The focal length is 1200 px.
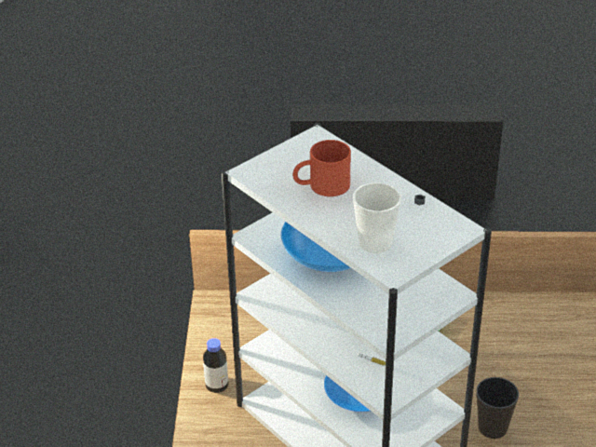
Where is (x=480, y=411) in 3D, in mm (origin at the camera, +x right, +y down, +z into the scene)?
(390, 400, 2556)

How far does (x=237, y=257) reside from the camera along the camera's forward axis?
3024 mm

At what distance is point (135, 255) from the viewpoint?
435.8cm

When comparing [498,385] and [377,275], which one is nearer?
[377,275]

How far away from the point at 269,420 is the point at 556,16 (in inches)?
141.44

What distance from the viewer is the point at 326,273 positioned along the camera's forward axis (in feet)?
7.501

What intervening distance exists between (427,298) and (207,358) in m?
0.637

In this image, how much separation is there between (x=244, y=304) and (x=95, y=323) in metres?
1.738

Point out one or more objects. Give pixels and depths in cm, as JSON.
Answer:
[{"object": "cup", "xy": [495, 406], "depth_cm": 262.5}]

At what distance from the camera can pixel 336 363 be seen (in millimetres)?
2319

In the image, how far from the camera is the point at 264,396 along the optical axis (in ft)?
8.799

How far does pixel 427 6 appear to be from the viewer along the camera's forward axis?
18.889ft

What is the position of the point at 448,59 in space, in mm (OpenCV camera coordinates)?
(675, -737, 5385)

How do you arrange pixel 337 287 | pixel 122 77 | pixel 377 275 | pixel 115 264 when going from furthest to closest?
1. pixel 122 77
2. pixel 115 264
3. pixel 337 287
4. pixel 377 275

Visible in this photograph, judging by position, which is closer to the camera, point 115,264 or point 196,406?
point 196,406

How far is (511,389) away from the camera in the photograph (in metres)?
2.576

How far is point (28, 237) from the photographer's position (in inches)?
175.14

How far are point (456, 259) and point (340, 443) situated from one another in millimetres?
658
